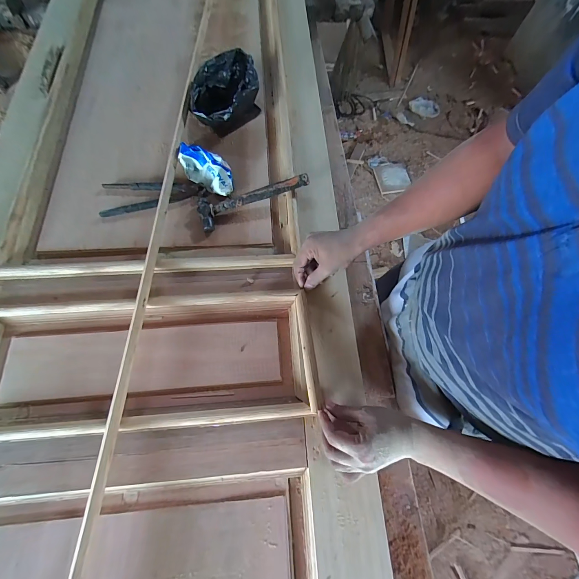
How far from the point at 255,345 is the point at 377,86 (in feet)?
7.91

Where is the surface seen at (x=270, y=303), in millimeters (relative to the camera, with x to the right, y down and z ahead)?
(-36, 27, 570)

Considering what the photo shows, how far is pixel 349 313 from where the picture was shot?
0.57m

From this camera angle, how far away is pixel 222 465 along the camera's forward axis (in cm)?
45.9

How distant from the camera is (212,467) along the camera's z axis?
0.46 metres

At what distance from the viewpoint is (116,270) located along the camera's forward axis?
0.56 metres

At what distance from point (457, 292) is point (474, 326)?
1.82 inches

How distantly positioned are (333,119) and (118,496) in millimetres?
1035

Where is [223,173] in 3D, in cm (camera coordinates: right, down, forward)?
(-14.6, -25.5, 64.7)

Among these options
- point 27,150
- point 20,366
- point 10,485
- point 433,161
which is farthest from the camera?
point 433,161

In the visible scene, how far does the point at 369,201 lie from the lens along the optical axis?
1.81m

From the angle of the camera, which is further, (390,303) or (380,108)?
(380,108)

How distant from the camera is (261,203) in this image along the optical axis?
0.64m

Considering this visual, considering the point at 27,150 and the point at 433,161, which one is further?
the point at 433,161

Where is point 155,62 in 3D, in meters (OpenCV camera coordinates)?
(-0.423, -0.716, 0.927)

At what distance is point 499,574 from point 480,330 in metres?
1.51

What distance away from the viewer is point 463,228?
354 millimetres

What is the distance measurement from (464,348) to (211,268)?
44.0 centimetres

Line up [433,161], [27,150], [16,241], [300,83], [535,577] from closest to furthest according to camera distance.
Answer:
[16,241]
[27,150]
[300,83]
[535,577]
[433,161]

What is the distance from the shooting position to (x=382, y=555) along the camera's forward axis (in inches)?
16.96

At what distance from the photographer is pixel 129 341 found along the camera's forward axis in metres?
0.49

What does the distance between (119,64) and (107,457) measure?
111.1 cm

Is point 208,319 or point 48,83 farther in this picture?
point 48,83
